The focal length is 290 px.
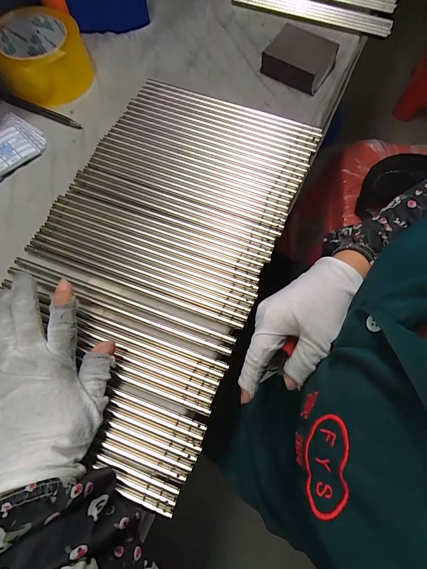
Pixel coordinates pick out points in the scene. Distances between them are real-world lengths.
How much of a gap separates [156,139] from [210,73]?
12.4 cm

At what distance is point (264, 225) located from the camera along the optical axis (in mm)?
306

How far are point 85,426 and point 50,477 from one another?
3.5 centimetres

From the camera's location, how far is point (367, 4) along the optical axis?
1.466 feet

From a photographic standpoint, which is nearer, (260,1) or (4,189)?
(4,189)

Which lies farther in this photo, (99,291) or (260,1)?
(260,1)

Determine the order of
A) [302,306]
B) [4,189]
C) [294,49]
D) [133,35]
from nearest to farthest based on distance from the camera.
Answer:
1. [302,306]
2. [4,189]
3. [294,49]
4. [133,35]

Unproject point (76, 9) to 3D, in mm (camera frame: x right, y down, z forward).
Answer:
(-177, -355, 404)

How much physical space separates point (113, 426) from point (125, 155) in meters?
0.285

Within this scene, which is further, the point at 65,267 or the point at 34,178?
the point at 34,178

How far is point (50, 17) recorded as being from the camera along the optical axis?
369 mm

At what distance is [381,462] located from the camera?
12.4cm

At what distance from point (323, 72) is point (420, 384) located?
0.420 metres

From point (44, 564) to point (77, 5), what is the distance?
572mm

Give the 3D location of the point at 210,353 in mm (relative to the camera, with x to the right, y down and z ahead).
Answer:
(-3, 63, 259)

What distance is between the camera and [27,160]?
34.2 centimetres

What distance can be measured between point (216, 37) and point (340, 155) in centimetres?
40.4

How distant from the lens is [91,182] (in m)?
0.330

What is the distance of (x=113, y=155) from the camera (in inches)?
13.51

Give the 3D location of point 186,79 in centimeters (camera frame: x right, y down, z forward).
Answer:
(-3.5, -26.5, 39.5)

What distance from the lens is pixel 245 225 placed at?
0.306 m

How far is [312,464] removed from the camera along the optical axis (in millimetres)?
149

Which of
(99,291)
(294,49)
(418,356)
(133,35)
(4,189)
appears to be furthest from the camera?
(133,35)
